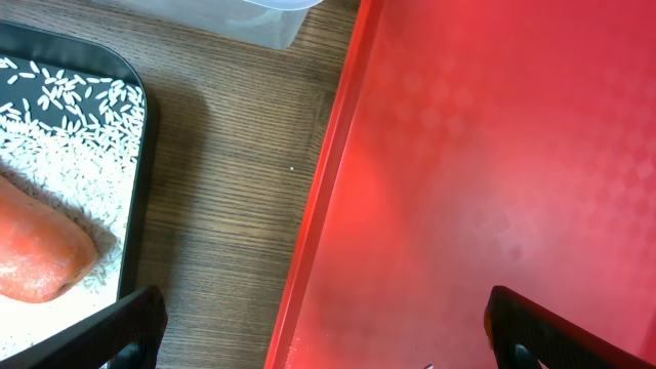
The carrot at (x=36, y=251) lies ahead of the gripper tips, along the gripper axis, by 4.6 cm.
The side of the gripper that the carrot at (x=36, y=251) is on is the left.
